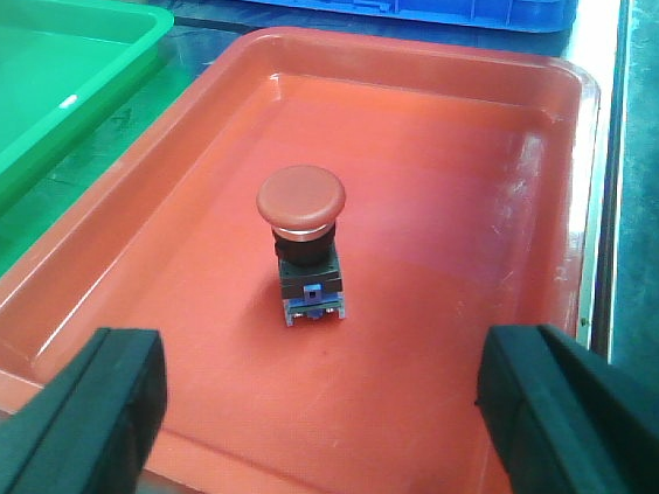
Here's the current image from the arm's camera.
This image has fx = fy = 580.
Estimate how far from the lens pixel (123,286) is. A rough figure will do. 315 mm.
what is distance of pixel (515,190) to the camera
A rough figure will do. 345 mm.
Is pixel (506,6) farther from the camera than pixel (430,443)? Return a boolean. True
